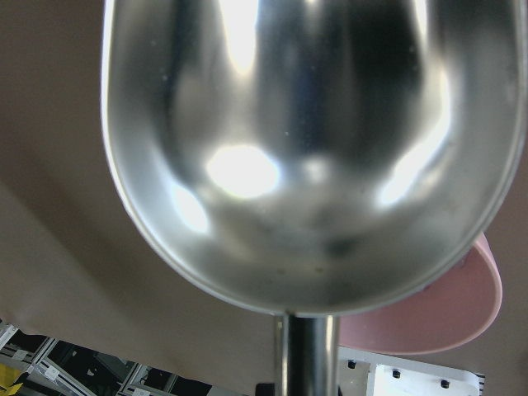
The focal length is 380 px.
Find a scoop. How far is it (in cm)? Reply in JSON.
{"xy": [312, 153], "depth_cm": 11.2}
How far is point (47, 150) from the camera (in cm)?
46.3
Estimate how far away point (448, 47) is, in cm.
10.5
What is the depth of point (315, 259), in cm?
10.4
